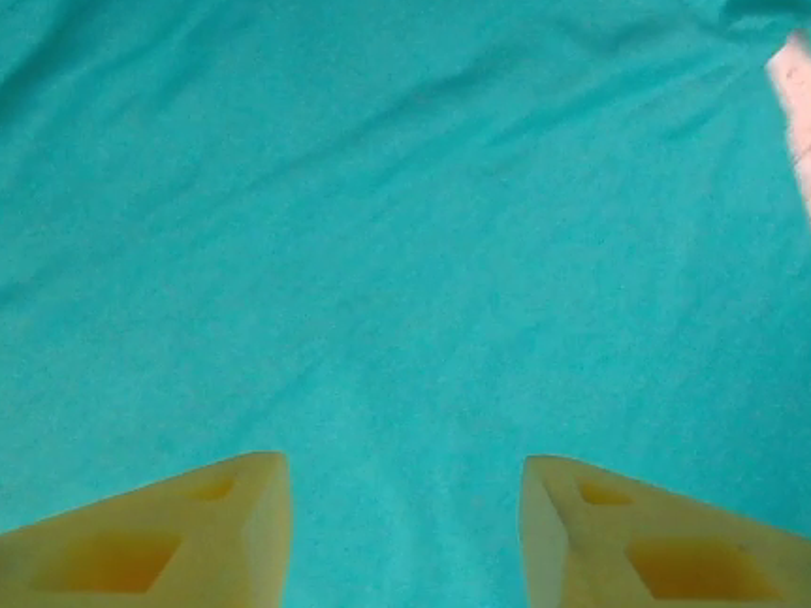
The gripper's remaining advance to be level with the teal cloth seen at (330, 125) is 130 millimeters.
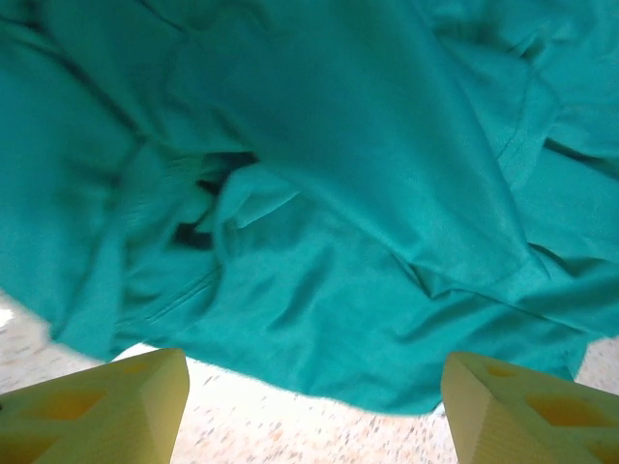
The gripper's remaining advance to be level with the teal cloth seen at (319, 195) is 74 millimeters.
